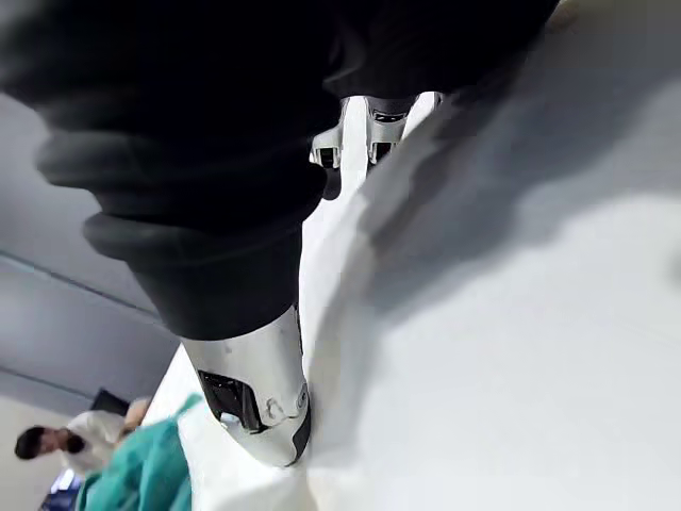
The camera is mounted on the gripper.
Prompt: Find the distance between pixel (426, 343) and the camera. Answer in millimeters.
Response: 83mm.

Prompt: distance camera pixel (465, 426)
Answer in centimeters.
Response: 6.3cm.

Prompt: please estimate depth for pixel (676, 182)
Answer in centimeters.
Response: 5.9cm.

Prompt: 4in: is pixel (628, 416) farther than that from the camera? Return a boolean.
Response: False

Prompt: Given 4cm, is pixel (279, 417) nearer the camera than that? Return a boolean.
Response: False

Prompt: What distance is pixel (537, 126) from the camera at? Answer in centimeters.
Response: 9.4cm.

